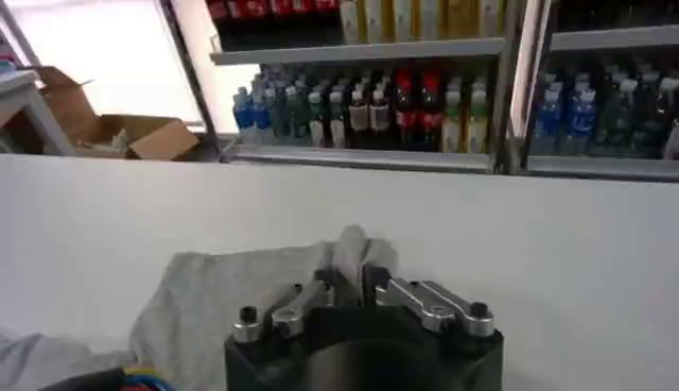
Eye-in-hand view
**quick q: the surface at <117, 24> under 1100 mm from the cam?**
nope

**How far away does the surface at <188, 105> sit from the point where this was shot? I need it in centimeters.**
211.6 cm

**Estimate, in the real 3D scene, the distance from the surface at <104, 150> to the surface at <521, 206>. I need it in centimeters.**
212.0 cm

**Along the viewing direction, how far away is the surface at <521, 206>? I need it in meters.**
0.258 m

